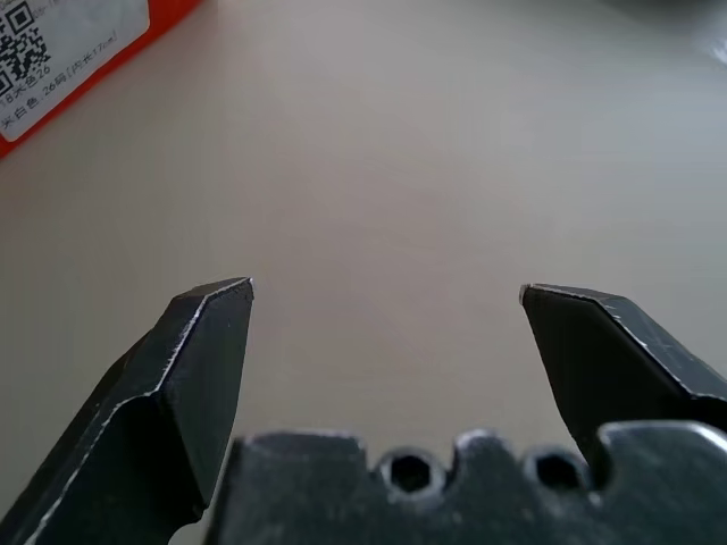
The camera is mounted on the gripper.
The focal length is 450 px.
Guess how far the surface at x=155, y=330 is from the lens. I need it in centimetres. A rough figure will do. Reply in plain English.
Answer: The distance from the camera to the surface at x=155, y=330 is 7 centimeters.
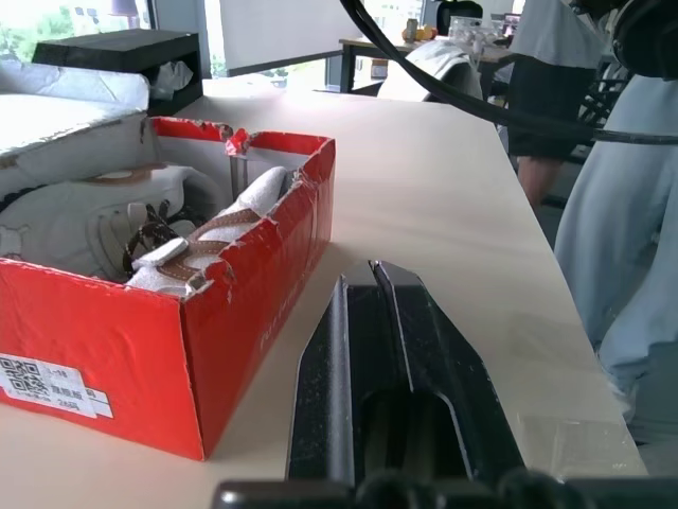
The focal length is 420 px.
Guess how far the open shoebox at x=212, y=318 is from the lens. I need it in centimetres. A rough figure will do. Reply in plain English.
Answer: The distance from the camera to the open shoebox at x=212, y=318 is 15 centimeters.
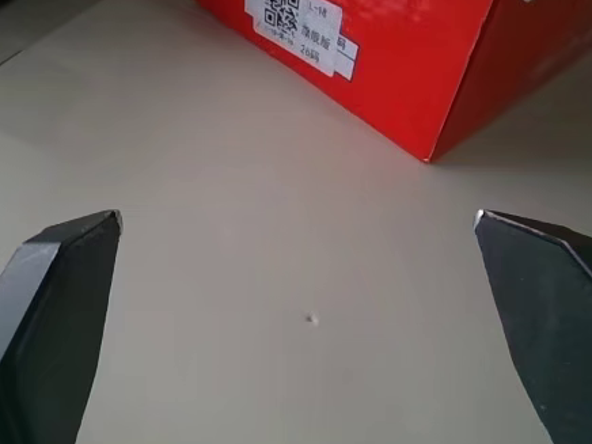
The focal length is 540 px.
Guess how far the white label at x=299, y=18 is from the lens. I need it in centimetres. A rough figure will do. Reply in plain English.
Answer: The distance from the camera to the white label at x=299, y=18 is 22 centimeters.
